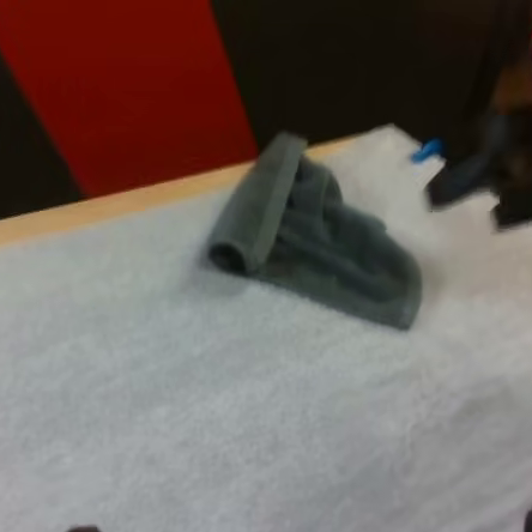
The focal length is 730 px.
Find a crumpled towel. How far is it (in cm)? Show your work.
Pixel: (319, 234)
Opposite edges: (232, 193), (416, 262)
Apparent span = sqrt((416 - 232)**2 + (262 - 193)**2) = 197 px
Physical span ~ 17.5 cm
Depth = focal length * physical span / apparent span = 730 * 17.5 / 197 = 64.8 cm
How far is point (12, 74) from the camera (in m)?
0.922
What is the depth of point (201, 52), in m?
1.041
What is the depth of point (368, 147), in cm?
76.1
